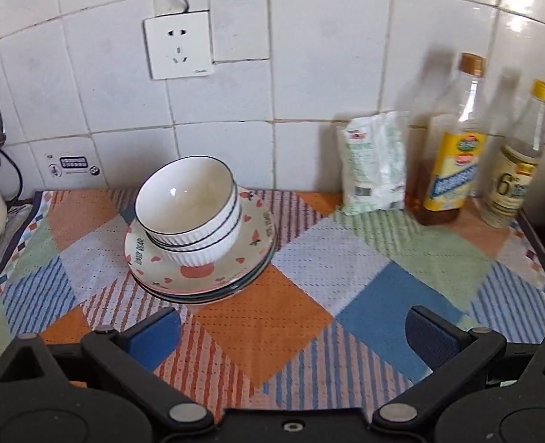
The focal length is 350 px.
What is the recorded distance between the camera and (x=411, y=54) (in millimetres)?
407

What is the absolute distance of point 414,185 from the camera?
515mm

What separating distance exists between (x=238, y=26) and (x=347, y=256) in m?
0.338

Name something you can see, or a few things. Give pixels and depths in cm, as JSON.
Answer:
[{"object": "white packet", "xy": [375, 164], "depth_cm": 47.6}, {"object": "patchwork cloth", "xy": [298, 315], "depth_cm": 40.6}]

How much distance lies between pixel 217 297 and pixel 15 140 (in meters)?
0.504

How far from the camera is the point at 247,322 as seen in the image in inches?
15.81

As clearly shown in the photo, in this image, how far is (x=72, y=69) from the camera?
1.443 feet

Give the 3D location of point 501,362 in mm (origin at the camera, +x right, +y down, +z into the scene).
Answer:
(62, 38, 76)

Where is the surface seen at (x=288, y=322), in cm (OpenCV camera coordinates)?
(1.8, 11.7, 39.9)

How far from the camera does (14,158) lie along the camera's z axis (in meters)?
0.551

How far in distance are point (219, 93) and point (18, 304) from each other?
431 mm

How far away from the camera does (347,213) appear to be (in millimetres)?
531

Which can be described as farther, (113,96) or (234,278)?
(113,96)

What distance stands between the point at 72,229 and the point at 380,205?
1.639 ft

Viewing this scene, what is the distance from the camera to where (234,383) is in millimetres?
346

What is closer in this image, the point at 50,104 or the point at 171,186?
the point at 171,186

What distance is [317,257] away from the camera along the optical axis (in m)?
0.471

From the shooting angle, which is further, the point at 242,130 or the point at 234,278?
the point at 242,130
